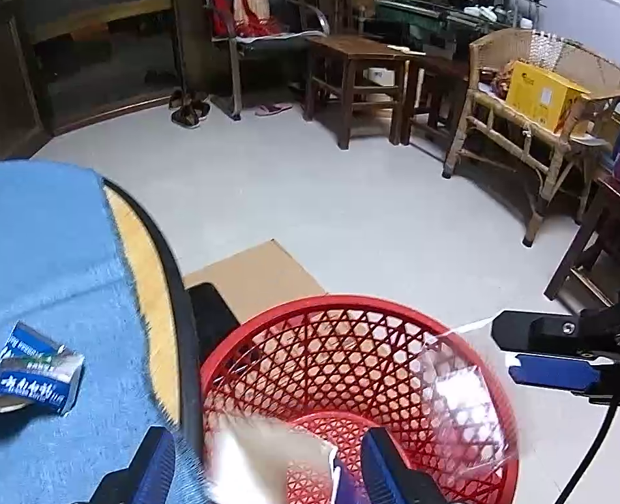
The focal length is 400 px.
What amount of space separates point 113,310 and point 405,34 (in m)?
2.652

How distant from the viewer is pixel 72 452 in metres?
0.173

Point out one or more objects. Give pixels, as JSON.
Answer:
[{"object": "red basket", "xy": [330, 342]}, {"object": "blurred blue toothpaste box", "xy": [298, 495]}]

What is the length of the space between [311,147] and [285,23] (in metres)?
1.019

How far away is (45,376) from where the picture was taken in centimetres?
18.9

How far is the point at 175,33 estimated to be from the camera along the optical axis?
7.063 feet

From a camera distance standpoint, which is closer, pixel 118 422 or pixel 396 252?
pixel 118 422

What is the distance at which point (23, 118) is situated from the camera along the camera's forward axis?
179.7 cm

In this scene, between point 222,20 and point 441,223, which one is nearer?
point 441,223

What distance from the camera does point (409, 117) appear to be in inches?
73.01

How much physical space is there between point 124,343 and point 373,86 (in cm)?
198.3

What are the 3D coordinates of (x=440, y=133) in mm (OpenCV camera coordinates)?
(618, -579, 1779)

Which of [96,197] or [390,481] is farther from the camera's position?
[96,197]

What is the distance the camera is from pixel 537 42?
140.9 cm

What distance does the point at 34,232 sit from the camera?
329mm

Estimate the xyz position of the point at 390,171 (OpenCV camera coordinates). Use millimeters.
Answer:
(352, -358, 1716)

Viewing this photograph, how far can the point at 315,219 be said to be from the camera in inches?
55.43

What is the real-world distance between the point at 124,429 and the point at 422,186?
161.4 centimetres
